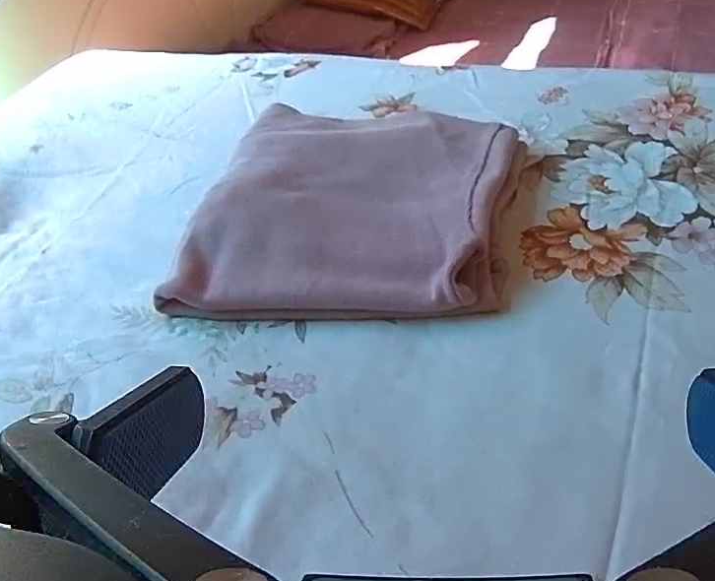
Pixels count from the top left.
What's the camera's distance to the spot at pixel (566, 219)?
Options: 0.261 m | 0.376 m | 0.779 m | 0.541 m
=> 0.541 m
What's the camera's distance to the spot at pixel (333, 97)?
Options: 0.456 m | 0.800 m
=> 0.800 m
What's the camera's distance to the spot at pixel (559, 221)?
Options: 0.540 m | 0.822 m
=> 0.540 m
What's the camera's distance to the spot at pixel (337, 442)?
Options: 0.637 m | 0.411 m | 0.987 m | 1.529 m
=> 0.411 m
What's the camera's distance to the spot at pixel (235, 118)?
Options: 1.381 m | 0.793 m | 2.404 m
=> 0.793 m
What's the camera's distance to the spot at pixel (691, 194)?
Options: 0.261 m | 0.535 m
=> 0.535 m
